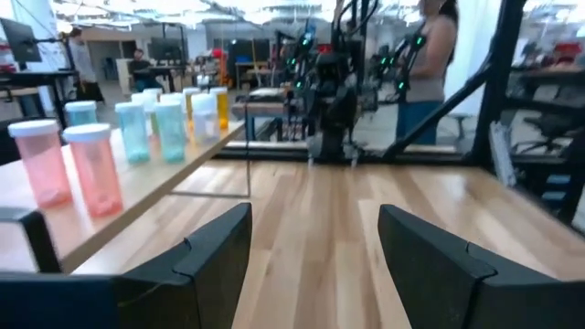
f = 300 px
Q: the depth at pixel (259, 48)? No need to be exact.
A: 3.97 metres
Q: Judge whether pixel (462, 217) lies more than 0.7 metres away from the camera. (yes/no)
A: no
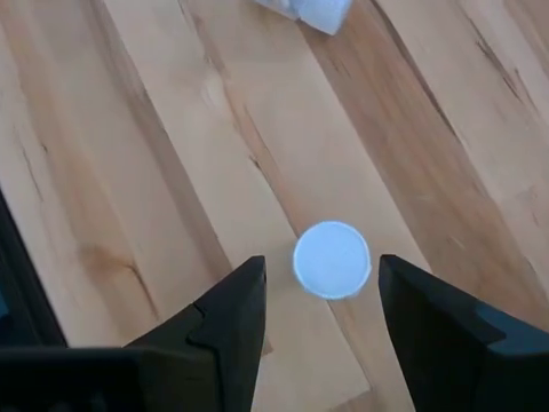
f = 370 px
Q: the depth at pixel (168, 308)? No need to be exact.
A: 0.19 metres
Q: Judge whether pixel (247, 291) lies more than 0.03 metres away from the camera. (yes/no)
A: yes
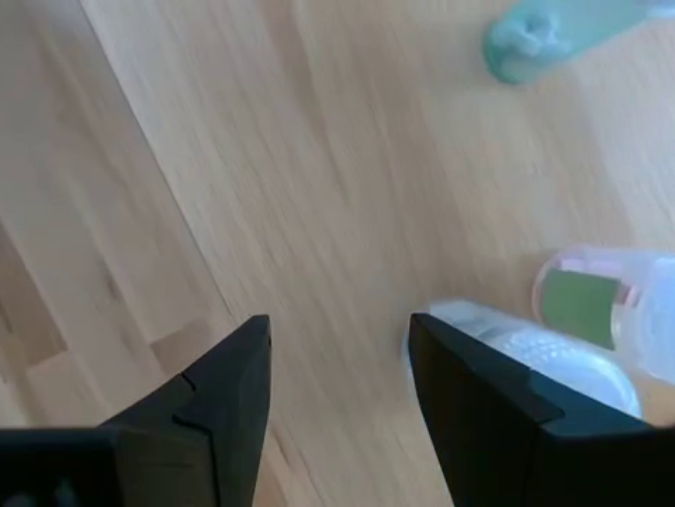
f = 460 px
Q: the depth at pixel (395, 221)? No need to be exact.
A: 0.15 metres
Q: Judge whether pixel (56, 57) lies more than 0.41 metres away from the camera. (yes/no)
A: no
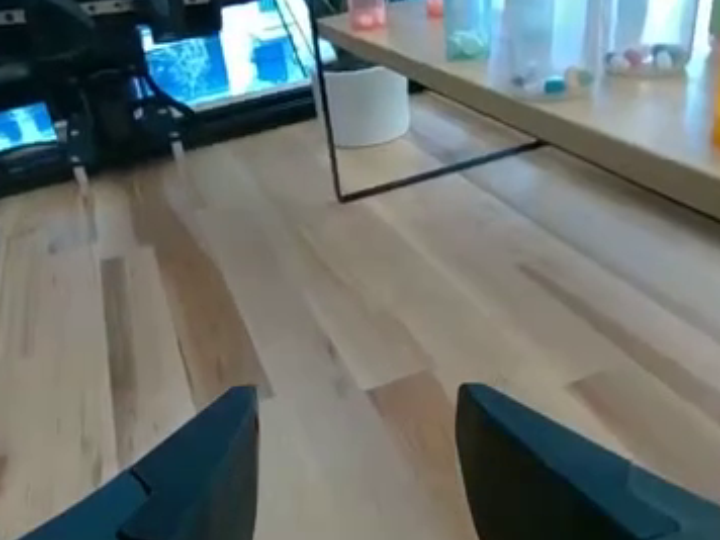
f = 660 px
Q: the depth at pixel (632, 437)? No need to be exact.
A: 0.31 metres
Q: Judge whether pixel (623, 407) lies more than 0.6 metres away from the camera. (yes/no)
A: no
